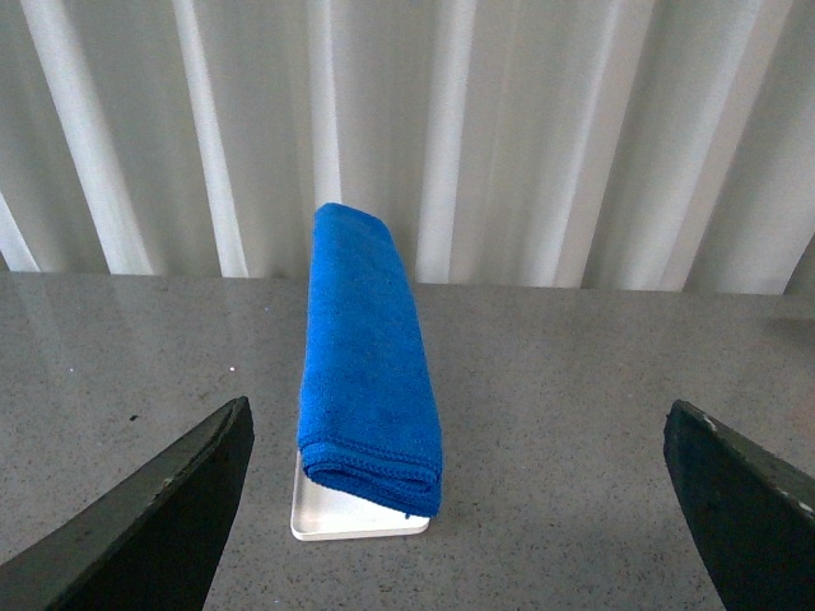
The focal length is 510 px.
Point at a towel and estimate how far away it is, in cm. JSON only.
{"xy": [369, 369], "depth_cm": 33.8}
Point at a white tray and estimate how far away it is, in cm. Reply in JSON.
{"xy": [344, 516], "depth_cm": 39.2}
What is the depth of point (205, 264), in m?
0.767
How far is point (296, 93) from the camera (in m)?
0.622
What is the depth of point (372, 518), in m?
0.390
